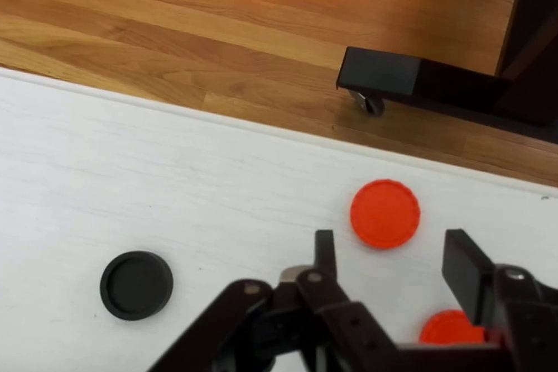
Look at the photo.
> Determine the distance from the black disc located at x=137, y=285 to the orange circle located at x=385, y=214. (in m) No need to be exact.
Roughly 0.12 m.
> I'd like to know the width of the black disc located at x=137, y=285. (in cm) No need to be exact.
That'd be about 3 cm.
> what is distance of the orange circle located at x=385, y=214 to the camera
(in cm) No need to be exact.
It's 19 cm away.
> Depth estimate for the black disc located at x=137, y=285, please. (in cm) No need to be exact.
Somewhere near 19 cm.
